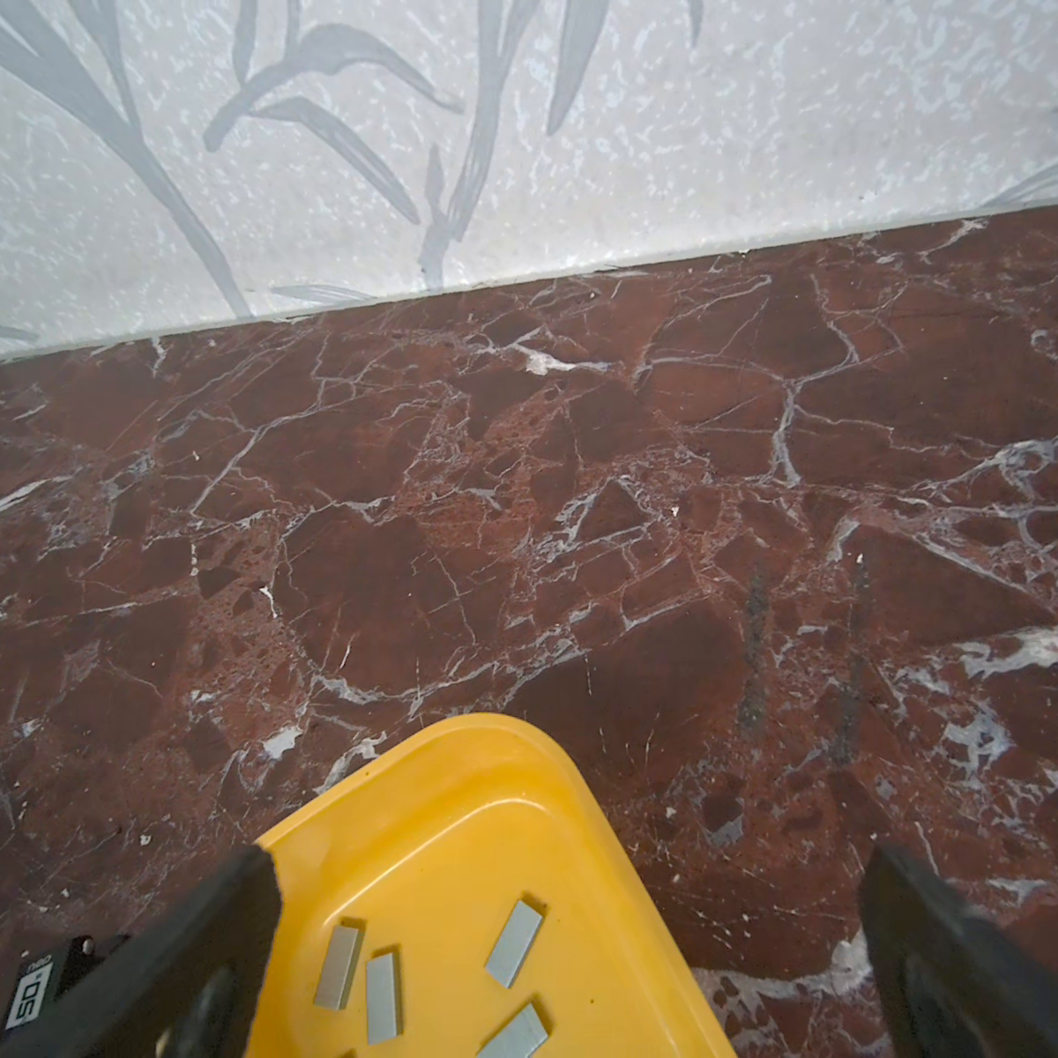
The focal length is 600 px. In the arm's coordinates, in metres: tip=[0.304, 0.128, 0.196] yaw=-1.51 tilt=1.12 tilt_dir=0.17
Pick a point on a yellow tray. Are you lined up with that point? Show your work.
Yellow tray: at (463, 824)
Where the gripper would land if lowered straight down: (652, 953)
Gap right in the picture ~ -0.084 m
Gap up in the picture ~ 0.049 m
Picture right, in the arm's axes = (cos(yaw), sin(yaw)) = (cos(-1.51), sin(-1.51)) = (0.061, -0.998)
Picture up, in the arm's axes = (-sin(yaw), cos(yaw)) = (0.998, 0.061)
Move = gap right * picture right + gap up * picture up = -0.084 * (0.061, -0.998) + 0.049 * (0.998, 0.061) = (0.044, 0.087) m
New position = tip + move = (0.304, 0.128) + (0.044, 0.087) = (0.348, 0.215) m
Distance to move = sqrt(0.044**2 + 0.087**2) = 0.097 m
Lined up (within 0.02 m)? 0.097 >= 0.02, so no
